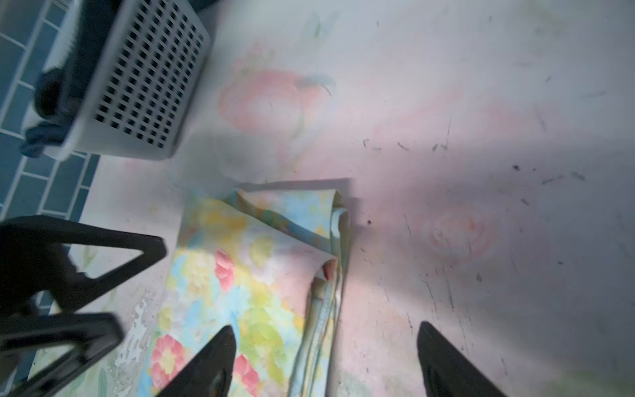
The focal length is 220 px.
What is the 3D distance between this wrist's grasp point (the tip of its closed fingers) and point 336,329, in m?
0.082

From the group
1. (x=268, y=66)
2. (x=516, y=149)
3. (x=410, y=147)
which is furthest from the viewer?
(x=268, y=66)

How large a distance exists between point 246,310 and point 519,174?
8.05 inches

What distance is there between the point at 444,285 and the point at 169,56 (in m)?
0.386

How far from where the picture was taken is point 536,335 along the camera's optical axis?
11.8 centimetres

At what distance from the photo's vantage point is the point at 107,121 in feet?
0.821

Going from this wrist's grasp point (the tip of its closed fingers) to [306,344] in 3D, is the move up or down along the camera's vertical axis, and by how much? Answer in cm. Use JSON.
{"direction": "down", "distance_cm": 4.0}

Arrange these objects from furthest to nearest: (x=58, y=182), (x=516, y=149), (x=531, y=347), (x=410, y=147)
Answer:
1. (x=58, y=182)
2. (x=410, y=147)
3. (x=516, y=149)
4. (x=531, y=347)

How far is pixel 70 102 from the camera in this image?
21.0cm

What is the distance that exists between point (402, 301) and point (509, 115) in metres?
0.134

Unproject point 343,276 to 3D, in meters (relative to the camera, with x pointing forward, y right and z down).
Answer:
(0.172, 0.016, 0.050)

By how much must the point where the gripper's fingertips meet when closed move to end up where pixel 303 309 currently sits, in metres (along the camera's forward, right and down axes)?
(0.054, -0.012, 0.013)

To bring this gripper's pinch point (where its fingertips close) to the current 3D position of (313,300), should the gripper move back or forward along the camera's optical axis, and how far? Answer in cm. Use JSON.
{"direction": "forward", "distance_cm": 6.6}

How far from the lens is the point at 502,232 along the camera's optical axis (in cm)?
13.4

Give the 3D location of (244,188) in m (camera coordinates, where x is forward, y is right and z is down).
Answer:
(0.247, -0.086, -0.019)

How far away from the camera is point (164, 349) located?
206 mm

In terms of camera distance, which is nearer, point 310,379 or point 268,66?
point 310,379

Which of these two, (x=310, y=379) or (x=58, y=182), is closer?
(x=310, y=379)

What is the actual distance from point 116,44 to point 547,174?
389mm

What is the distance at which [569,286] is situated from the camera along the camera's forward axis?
0.381 feet

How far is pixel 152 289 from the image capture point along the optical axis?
11.40 inches

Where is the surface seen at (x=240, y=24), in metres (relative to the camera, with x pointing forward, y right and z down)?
(0.323, -0.118, -0.247)

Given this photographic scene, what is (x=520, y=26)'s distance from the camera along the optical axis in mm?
153

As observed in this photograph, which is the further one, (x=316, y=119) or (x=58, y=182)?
(x=58, y=182)

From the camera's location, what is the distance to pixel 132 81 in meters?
0.262

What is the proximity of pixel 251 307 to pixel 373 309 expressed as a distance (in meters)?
0.090

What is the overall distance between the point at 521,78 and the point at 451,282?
0.133 meters
